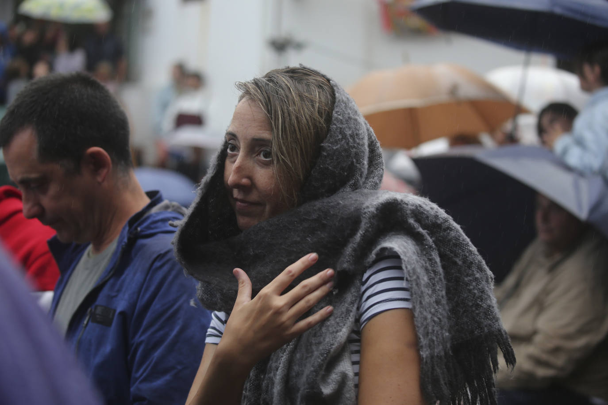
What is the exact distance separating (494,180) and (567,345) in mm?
1461

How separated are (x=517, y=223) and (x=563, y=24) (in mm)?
1580

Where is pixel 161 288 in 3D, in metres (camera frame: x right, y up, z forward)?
(-0.49, -0.29, 2.17)

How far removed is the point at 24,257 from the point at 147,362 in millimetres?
1293

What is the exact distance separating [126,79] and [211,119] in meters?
3.05

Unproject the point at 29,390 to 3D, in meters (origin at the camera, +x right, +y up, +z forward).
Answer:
(-0.31, -0.21, 0.71)

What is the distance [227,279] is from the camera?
5.85 feet

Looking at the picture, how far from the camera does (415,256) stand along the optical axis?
151cm

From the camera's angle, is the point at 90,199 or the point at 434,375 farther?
the point at 90,199

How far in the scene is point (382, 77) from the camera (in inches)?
257

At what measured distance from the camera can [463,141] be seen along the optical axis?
6.64 m

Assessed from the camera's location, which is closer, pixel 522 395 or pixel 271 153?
pixel 271 153

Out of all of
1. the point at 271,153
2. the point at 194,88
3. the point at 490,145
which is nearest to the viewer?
the point at 271,153

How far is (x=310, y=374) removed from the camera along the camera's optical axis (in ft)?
4.97

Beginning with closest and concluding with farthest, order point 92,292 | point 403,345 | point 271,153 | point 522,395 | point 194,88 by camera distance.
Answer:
point 403,345 → point 271,153 → point 92,292 → point 522,395 → point 194,88

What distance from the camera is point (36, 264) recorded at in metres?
3.02

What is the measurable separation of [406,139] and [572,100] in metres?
3.10

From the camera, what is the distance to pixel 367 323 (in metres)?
1.52

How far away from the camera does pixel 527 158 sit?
3.97 m

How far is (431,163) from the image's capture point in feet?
15.9

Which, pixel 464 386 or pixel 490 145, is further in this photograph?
pixel 490 145

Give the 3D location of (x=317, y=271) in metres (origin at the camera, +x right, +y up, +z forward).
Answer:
(0.03, -0.18, 1.62)

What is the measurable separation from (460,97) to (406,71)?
2.02ft
